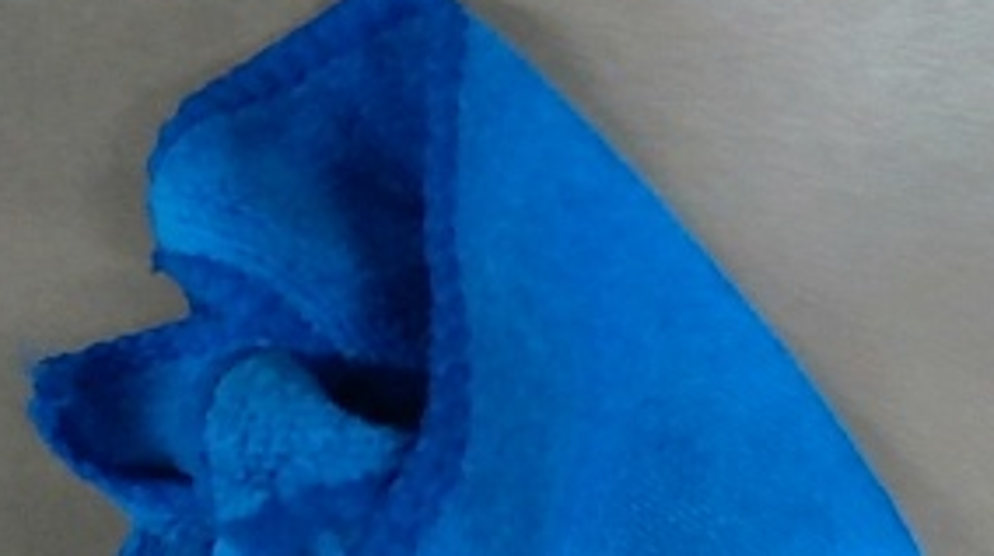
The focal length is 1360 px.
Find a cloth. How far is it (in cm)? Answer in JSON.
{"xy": [463, 417], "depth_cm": 14.1}
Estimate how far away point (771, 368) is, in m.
0.159
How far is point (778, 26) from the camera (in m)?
0.169
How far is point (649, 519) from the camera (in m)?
0.150
